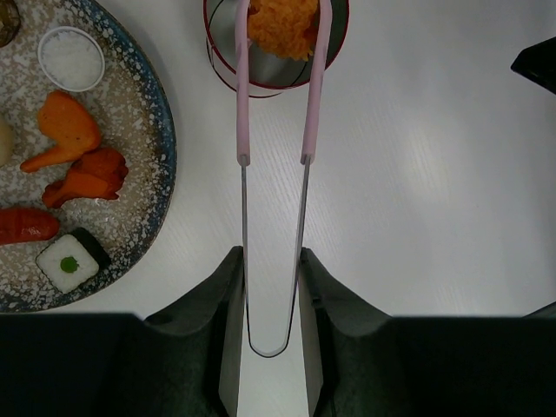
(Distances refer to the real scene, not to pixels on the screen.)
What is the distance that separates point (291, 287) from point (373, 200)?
0.403 feet

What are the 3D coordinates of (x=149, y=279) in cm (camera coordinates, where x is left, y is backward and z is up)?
(12.4, -32.2, -6.5)

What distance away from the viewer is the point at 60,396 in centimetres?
2.9

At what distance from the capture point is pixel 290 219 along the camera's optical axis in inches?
12.99

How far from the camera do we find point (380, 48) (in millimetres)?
300

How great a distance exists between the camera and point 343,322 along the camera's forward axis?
2.84 inches

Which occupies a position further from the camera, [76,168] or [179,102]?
[179,102]

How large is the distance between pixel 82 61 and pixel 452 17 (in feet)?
1.02

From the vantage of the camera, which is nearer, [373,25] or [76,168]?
[76,168]

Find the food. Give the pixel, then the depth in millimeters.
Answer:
(74, 129), 247 millimeters

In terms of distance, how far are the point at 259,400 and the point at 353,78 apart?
35.7cm

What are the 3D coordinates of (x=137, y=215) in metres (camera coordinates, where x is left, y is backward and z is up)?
(0.123, -0.294, -0.003)

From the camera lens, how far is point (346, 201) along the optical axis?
0.34m

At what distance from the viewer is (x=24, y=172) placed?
272 millimetres

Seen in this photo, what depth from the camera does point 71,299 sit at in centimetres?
29.3

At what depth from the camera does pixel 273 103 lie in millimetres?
297

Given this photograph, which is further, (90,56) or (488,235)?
(488,235)

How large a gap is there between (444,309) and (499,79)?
9.98 inches
